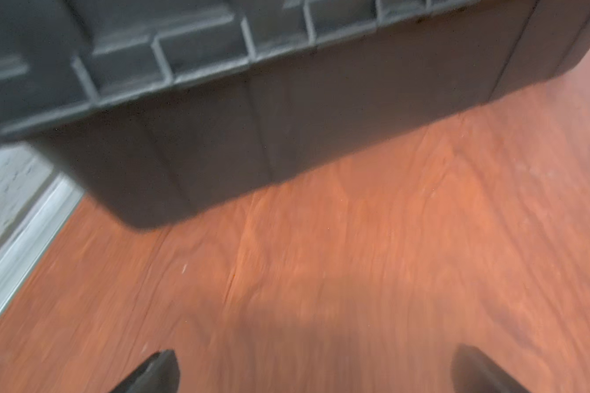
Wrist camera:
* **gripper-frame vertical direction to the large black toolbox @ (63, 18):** up
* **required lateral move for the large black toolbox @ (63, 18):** left
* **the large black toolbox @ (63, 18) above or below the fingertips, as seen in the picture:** above
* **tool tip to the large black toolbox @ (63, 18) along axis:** 0.04 m
